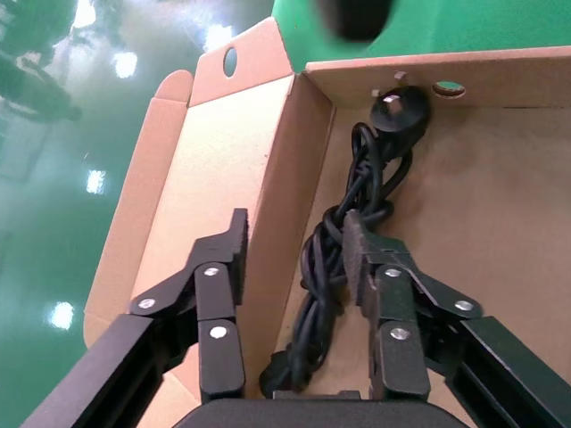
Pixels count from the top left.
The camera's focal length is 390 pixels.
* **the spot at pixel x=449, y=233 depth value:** 23.2 centimeters
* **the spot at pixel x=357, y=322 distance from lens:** 24.7 centimeters
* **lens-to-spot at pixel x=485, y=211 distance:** 22.6 centimeters
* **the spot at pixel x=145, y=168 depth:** 40.1 centimeters
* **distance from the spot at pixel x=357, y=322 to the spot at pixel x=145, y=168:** 27.1 centimeters
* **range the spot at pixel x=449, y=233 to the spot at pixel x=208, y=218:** 17.7 centimeters
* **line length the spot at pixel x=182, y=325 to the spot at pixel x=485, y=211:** 18.8 centimeters
